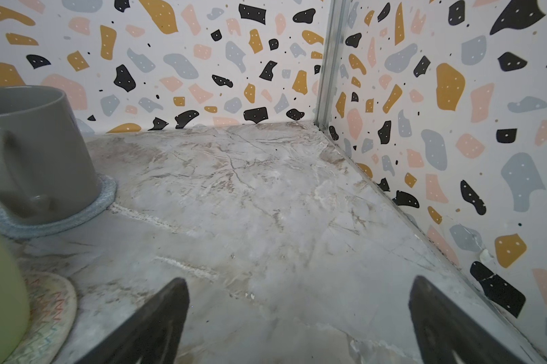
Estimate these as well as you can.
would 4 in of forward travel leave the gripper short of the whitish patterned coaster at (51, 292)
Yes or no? no
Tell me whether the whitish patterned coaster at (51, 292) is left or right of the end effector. With respect to the fingers, the whitish patterned coaster at (51, 292) is located on the left.
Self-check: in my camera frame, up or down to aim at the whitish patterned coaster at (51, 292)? The gripper, to aim squarely at the whitish patterned coaster at (51, 292), must move in the image down.
